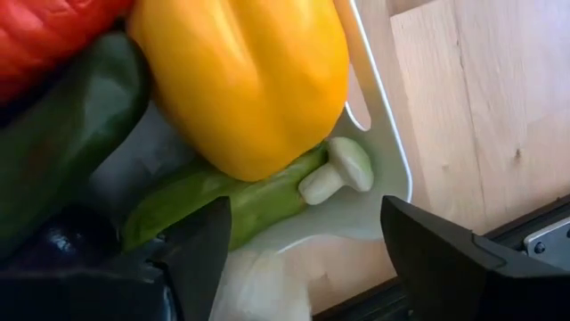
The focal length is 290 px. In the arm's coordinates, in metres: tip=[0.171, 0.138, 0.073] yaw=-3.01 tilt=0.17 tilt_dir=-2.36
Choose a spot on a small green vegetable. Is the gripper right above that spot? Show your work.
Small green vegetable: at (265, 200)
Going straight down, the gripper lands at: (298, 184)
Gap right in the image: about -0.015 m
Gap up in the image: about -0.007 m
Image right, in the arm's axes = (cos(yaw), sin(yaw)) = (cos(-3.01), sin(-3.01)) = (-0.991, -0.131)
Image up, in the arm's axes = (-sin(yaw), cos(yaw)) = (0.131, -0.991)
Move = gap right * image right + gap up * image up = -0.015 * (-0.991, -0.131) + (-0.007) * (0.131, -0.991) = (0.014, 0.009) m
Goal = tip + move = (0.171, 0.138) + (0.014, 0.009) = (0.185, 0.147) m
Length of the move = sqrt(0.014^2 + 0.009^2) = 0.017 m
Lined up (within 0.02 m)? 0.017 < 0.02, so yes
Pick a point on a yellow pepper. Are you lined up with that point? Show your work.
Yellow pepper: at (248, 56)
Going straight down, the gripper lands at: (298, 184)
Gap right in the image: about -0.022 m
Gap up in the image: about 0.054 m
Image right, in the arm's axes = (cos(yaw), sin(yaw)) = (cos(-3.01), sin(-3.01)) = (-0.991, -0.131)
Image up, in the arm's axes = (-sin(yaw), cos(yaw)) = (0.131, -0.991)
Move = gap right * image right + gap up * image up = -0.022 * (-0.991, -0.131) + 0.054 * (0.131, -0.991) = (0.029, -0.051) m
Goal = tip + move = (0.171, 0.138) + (0.029, -0.051) = (0.200, 0.087) m
Length of the move = sqrt(0.029^2 + (-0.051)^2) = 0.059 m
Lined up (within 0.02 m)? 0.059 >= 0.02, so no
